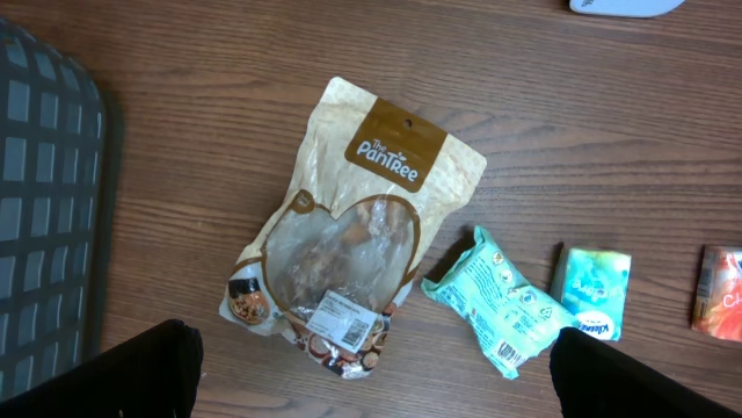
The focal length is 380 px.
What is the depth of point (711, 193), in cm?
32.9
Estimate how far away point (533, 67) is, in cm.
33.2
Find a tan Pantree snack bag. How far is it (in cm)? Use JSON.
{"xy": [387, 173], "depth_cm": 30.6}
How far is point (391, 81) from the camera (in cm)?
33.6
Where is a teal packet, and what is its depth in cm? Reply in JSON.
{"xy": [516, 318], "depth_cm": 31.0}
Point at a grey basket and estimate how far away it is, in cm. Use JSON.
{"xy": [52, 115], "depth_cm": 24.9}
